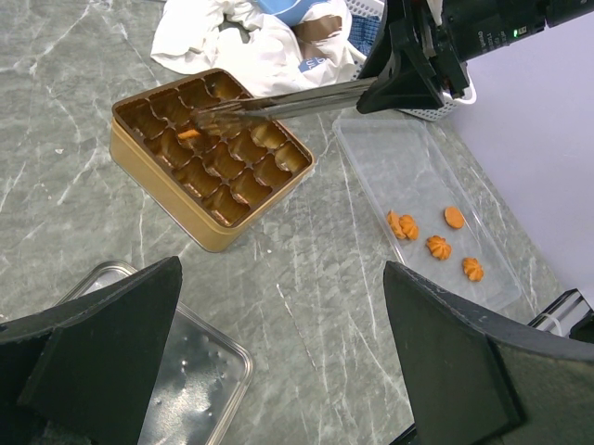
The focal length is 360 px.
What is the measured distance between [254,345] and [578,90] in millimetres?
738

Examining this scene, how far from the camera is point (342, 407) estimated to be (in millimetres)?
398

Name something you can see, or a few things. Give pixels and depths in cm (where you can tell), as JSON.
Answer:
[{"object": "crumpled white cloth", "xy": [251, 38], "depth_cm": 60.3}, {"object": "square golden tin", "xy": [209, 153], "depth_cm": 41.7}, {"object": "clear plastic tray", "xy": [408, 177]}]

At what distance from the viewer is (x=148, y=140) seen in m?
0.393

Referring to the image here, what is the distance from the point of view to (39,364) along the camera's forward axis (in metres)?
0.069

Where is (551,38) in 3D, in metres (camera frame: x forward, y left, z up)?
(0.683, -0.487, 0.355)

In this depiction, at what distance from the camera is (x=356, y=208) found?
555 millimetres

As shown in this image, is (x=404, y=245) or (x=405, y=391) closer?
(x=405, y=391)

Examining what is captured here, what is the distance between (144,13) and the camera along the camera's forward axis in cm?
54.7

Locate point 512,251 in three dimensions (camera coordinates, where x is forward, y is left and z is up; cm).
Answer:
(69.7, -42.0, -5.2)

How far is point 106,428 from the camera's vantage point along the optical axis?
9.3 centimetres

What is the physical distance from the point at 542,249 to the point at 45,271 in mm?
867

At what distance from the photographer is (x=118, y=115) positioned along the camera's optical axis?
1.194 feet

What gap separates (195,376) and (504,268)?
22.61 inches

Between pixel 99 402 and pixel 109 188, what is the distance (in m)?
0.352

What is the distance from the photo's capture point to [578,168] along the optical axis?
687 millimetres

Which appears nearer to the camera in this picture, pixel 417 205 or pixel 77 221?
pixel 77 221

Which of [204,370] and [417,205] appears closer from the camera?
[204,370]
